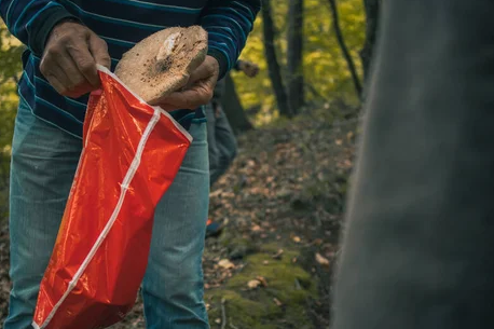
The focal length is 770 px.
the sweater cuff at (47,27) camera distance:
1.27 metres
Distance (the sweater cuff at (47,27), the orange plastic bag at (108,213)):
0.32 metres
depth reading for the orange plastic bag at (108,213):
1.25 metres
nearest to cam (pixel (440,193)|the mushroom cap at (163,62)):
Pixel (440,193)
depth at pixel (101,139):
1.29 metres
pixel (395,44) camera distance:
0.81 metres
